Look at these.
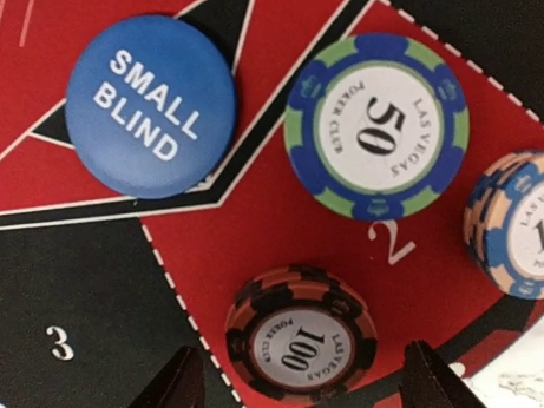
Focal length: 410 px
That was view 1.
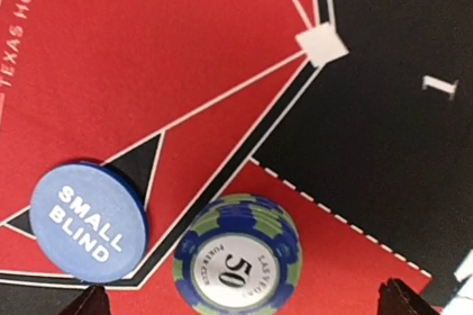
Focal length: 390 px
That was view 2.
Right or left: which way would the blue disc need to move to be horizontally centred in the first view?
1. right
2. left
1

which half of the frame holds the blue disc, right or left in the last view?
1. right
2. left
2

